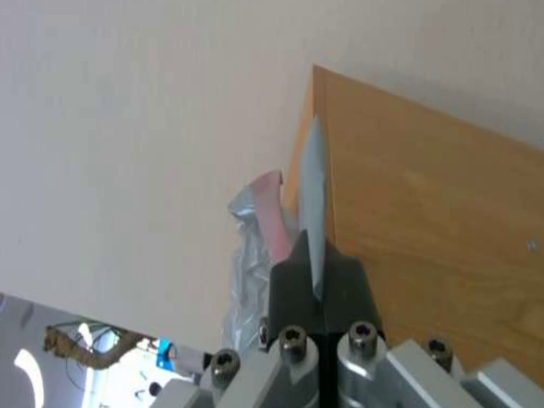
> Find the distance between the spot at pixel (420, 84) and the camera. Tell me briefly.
Approximately 41.1 centimeters.
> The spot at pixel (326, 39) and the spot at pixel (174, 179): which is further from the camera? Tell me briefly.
Looks like the spot at pixel (174, 179).
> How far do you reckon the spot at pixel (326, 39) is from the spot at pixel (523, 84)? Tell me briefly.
Around 24.1 centimeters.
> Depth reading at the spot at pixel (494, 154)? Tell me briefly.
Its depth is about 33.5 centimeters.
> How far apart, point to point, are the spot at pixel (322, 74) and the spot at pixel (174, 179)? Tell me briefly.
The distance is about 23.1 centimeters.
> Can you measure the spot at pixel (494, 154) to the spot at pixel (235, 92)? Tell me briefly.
Straight line: 28.7 centimeters.
